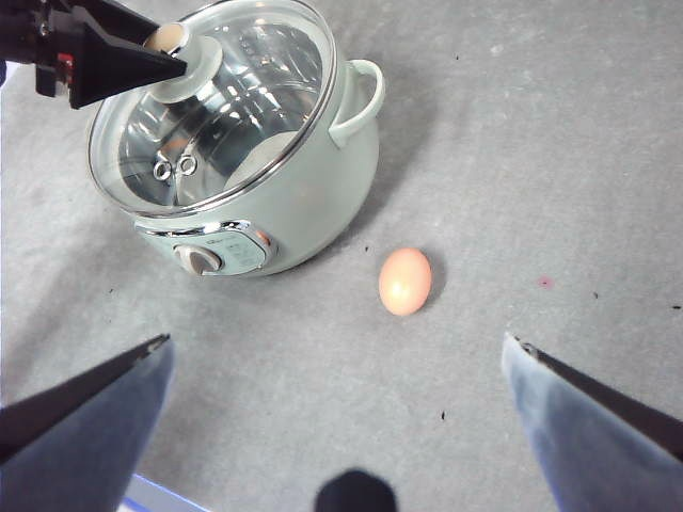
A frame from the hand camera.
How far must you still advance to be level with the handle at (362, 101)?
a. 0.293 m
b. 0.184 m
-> a. 0.293 m
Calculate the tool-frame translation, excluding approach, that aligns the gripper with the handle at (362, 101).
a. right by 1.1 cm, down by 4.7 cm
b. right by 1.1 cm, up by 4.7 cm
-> b. right by 1.1 cm, up by 4.7 cm
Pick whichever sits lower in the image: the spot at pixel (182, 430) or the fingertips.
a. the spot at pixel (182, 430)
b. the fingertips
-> a. the spot at pixel (182, 430)
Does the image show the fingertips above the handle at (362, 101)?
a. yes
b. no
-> b. no
